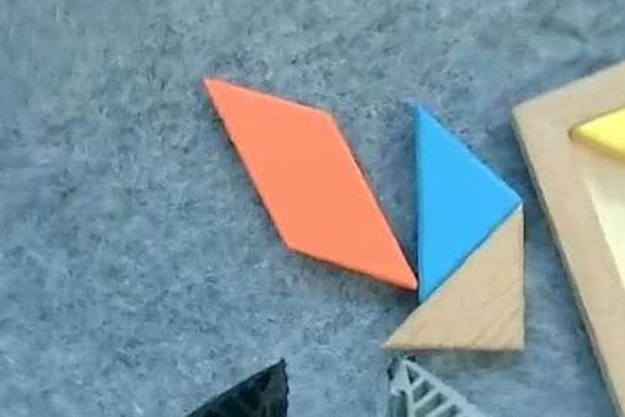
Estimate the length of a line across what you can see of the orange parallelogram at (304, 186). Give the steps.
Actual size ≈ 2.5 cm
Opposite edges: (267, 206), (355, 160)
Apparent size = sqrt((355 - 267)^2 + (206 - 160)^2) = 99 px
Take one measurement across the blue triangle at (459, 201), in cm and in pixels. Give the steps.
Actual size ≈ 2.4 cm
Opposite edges: (418, 203), (519, 200)
Apparent size = sqrt((519 - 418)^2 + (203 - 200)^2) = 101 px
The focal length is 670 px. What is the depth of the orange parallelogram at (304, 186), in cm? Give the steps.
Distance from the camera = focal length * actual size / apparent size = 670 * 2.5 / 99 = 16.9 cm
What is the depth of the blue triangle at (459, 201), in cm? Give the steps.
Distance from the camera = focal length * actual size / apparent size = 670 * 2.4 / 101 = 15.9 cm
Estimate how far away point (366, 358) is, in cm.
17.5
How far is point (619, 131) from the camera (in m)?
0.15
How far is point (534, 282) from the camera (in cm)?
16.7
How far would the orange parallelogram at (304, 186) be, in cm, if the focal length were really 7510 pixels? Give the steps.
Distance from the camera = focal length * actual size / apparent size = 7510 * 2.5 / 99 = 189.6 cm
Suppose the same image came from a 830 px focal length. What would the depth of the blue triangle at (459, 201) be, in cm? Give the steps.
Distance from the camera = focal length * actual size / apparent size = 830 * 2.4 / 101 = 19.7 cm
